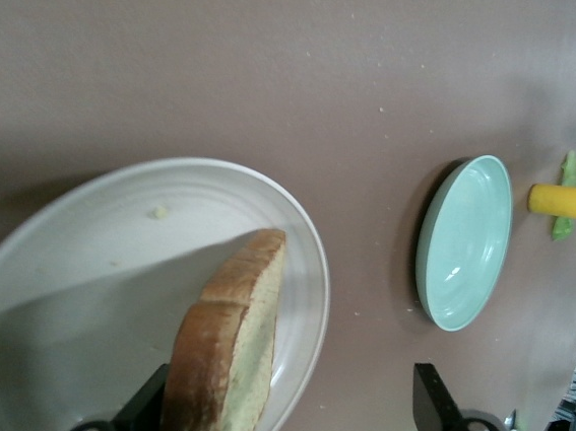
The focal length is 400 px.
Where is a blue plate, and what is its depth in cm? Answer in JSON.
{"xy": [466, 224], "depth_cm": 46.7}
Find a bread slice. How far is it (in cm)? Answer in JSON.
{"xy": [217, 381], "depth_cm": 12.4}
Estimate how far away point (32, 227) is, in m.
0.152
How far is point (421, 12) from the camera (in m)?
0.337
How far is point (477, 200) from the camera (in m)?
0.472
